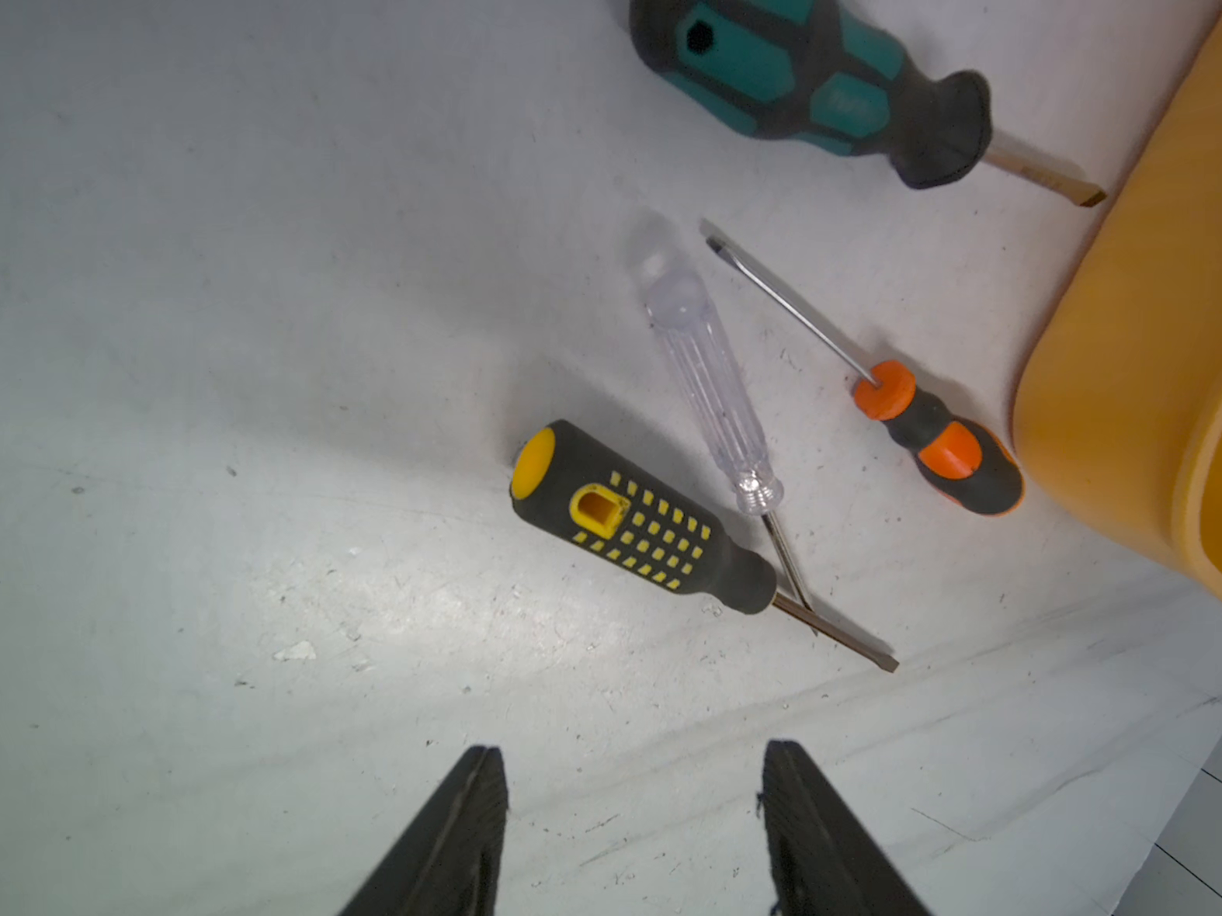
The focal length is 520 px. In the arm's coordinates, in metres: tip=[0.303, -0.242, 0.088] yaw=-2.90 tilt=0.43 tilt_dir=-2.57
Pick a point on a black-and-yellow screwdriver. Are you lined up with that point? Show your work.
Black-and-yellow screwdriver: pixel (581, 493)
Spot straight below the gripper: (526, 573)
Offset right in the picture: about 0.008 m
Offset up in the picture: about 0.033 m
Picture right, in the arm's axes = (cos(yaw), sin(yaw)) = (cos(-2.90), sin(-2.90)) = (-0.971, -0.239)
Picture up, in the arm's axes = (-sin(yaw), cos(yaw)) = (0.239, -0.971)
Move = offset right * picture right + offset up * picture up = 0.008 * (-0.971, -0.239) + 0.033 * (0.239, -0.971) = (0.000, -0.034) m
Goal = tip + move = (0.303, -0.242) + (0.000, -0.034) = (0.303, -0.276) m
Distance to move = sqrt(0.000^2 + (-0.034)^2) = 0.034 m
Lined up (within 0.02 m)? 0.034 >= 0.02, so no
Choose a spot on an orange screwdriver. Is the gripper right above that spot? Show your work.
Orange screwdriver: pixel (963, 460)
Spot straight below the gripper: (526, 573)
Offset right in the picture: about 0.144 m
Offset up in the picture: about 0.023 m
Picture right, in the arm's axes = (cos(yaw), sin(yaw)) = (cos(-2.90), sin(-2.90)) = (-0.971, -0.239)
Picture up, in the arm's axes = (-sin(yaw), cos(yaw)) = (0.239, -0.971)
Move = offset right * picture right + offset up * picture up = 0.144 * (-0.971, -0.239) + 0.023 * (0.239, -0.971) = (-0.134, -0.057) m
Goal = tip + move = (0.303, -0.242) + (-0.134, -0.057) = (0.169, -0.299) m
Distance to move = sqrt((-0.134)^2 + (-0.057)^2) = 0.146 m
Lined up (within 0.02 m)? 0.146 >= 0.02, so no
